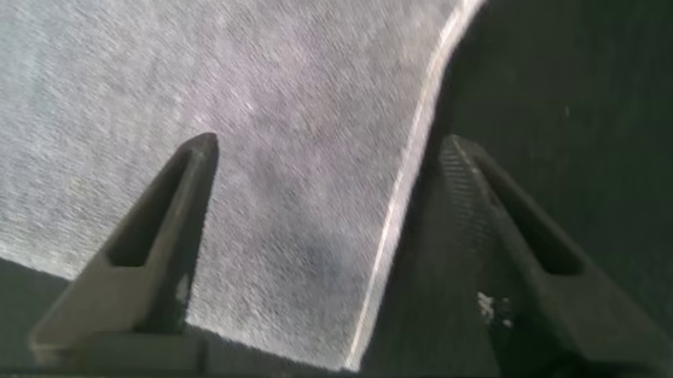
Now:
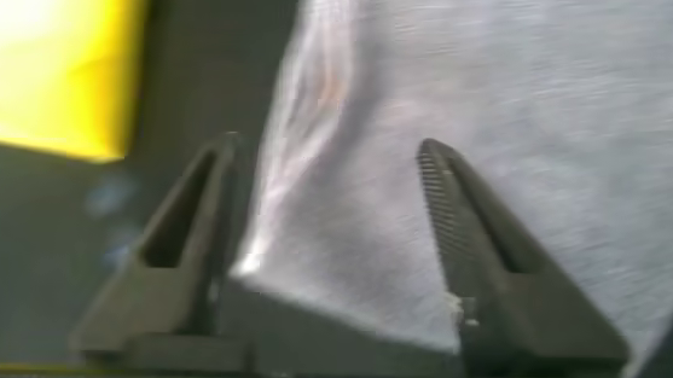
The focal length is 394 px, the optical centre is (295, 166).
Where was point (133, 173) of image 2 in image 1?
out of view
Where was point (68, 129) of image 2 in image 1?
out of view
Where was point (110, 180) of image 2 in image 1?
out of view
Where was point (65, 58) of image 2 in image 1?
out of view
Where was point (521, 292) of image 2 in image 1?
on the gripper
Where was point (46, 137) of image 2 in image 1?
out of view
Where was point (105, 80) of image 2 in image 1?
out of view
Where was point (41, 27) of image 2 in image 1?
out of view
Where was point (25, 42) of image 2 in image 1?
out of view
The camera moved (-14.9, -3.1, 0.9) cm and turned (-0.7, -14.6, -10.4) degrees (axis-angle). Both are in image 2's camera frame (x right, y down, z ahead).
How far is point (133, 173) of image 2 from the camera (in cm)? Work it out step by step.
Same point in image 1: out of view, so can't triangulate
Depth by eye: about 26.1 cm
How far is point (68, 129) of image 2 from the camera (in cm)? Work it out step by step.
Same point in image 1: out of view, so can't triangulate
Depth by eye: about 23.2 cm
